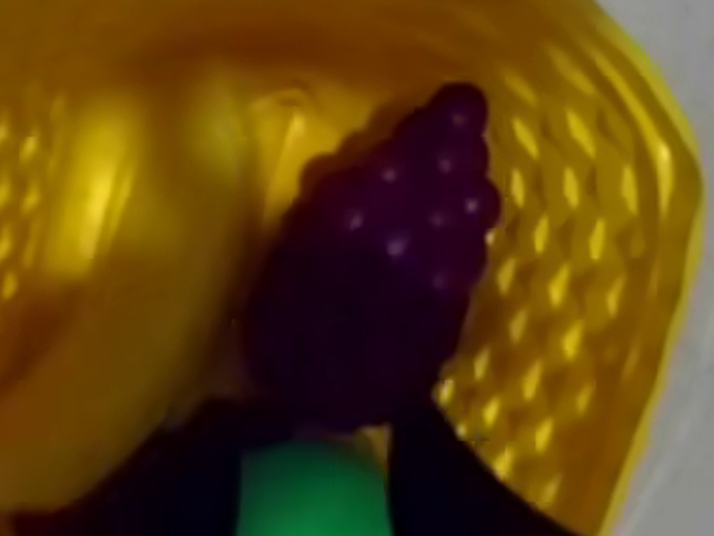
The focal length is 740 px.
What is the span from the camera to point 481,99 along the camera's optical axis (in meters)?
0.21

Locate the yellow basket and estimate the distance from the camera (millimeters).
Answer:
(644, 236), 187 millimeters

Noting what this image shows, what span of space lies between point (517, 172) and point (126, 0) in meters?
0.13

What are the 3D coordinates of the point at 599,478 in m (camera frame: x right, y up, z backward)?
(0.064, -0.056, -0.183)

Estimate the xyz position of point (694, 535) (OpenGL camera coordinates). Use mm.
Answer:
(163, -129, -314)

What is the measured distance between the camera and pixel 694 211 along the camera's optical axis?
17.1 centimetres

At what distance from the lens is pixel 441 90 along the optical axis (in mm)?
211

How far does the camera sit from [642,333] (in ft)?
0.60

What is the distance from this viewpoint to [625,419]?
0.592 feet

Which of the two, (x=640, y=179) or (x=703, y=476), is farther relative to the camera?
(x=703, y=476)

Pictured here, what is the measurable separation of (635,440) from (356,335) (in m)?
0.08

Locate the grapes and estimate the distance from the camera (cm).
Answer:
[390, 255], 20.3 cm

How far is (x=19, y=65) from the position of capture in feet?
0.47

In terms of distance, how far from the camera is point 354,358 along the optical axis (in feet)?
0.67

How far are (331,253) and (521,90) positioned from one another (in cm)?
7.0

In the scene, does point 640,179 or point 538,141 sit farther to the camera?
point 538,141

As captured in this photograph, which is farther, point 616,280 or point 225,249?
point 225,249

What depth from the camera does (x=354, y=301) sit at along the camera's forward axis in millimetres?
204

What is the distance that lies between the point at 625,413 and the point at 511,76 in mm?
96

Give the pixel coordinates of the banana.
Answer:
(112, 274)
